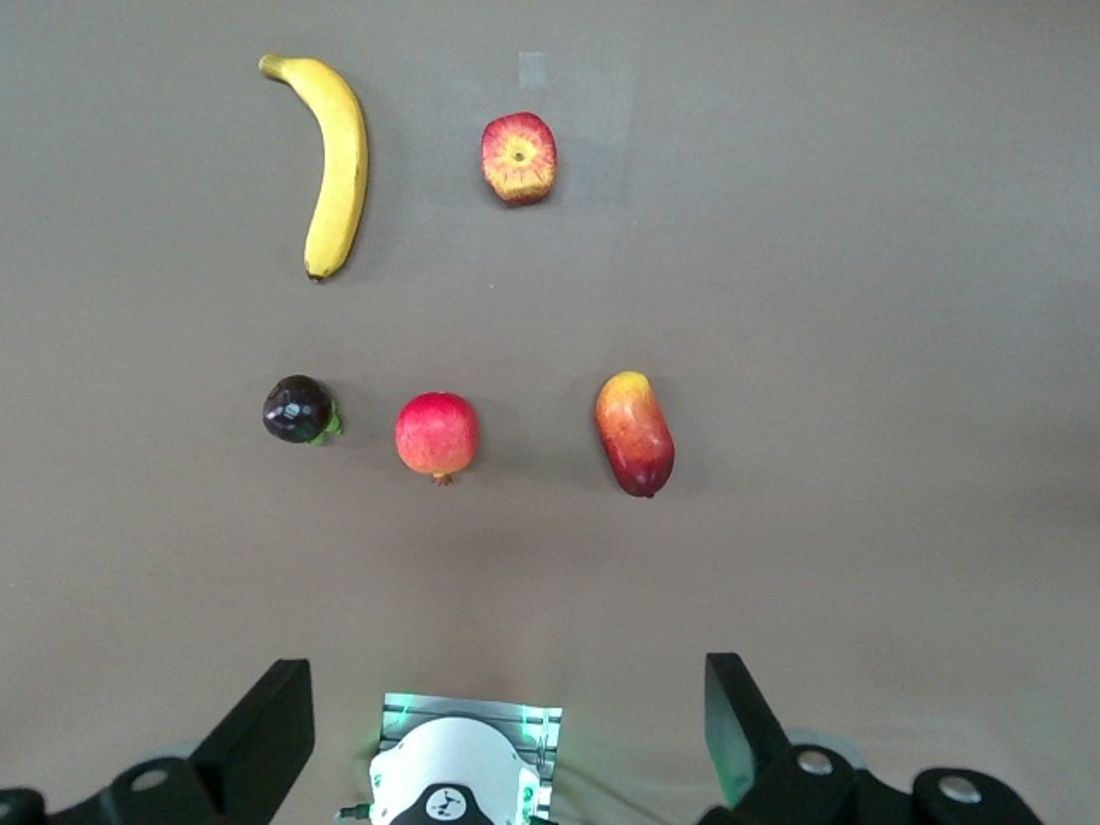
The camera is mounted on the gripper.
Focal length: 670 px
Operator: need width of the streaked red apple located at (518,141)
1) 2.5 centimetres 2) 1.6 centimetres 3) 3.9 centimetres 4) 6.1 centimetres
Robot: 4
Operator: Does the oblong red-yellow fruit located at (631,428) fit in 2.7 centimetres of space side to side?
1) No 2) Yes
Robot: 1
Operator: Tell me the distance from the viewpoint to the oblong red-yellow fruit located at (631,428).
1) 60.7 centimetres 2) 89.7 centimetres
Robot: 1
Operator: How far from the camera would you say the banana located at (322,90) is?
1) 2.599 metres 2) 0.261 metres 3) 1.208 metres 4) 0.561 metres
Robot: 4
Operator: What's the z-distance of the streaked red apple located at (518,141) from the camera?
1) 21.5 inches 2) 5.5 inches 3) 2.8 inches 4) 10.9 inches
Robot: 1
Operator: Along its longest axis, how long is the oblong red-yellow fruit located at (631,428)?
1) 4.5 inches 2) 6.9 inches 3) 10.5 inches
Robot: 1
